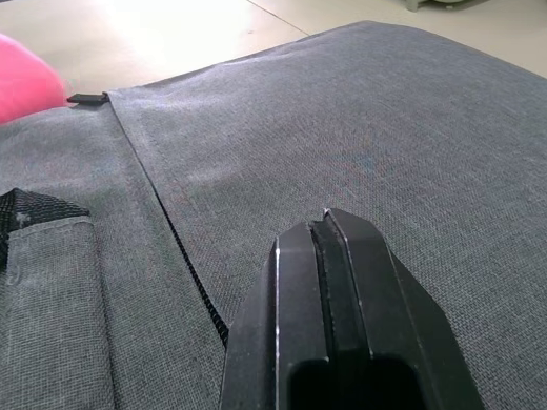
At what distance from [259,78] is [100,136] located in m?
0.080

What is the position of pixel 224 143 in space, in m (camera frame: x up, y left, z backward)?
(0.023, 0.019, -0.156)

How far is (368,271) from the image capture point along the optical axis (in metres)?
0.065

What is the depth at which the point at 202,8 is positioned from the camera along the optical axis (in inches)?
16.99

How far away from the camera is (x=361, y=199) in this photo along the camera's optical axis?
0.124 meters

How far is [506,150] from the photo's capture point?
13.9 cm

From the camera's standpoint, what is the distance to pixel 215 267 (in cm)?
11.1

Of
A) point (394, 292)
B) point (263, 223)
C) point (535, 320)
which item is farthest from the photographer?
point (263, 223)

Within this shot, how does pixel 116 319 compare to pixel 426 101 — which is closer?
pixel 116 319

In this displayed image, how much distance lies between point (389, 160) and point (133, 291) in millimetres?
91

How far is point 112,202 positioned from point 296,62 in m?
0.122

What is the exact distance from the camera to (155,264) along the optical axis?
11.2 cm

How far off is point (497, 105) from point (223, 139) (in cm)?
11.0

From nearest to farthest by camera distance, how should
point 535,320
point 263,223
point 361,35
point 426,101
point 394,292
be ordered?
point 394,292, point 535,320, point 263,223, point 426,101, point 361,35

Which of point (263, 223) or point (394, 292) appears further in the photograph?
point (263, 223)

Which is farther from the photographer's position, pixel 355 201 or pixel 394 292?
pixel 355 201

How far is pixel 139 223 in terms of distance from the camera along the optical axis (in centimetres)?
13.6

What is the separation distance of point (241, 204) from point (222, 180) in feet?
0.048

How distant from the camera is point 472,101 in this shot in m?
0.164

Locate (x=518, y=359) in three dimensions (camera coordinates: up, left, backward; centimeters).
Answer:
(-3.2, -5.1, -8.4)

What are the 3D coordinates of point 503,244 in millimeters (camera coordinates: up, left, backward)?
(-10, -61, -107)

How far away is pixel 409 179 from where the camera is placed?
0.427 feet

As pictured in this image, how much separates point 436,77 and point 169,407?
0.567 ft
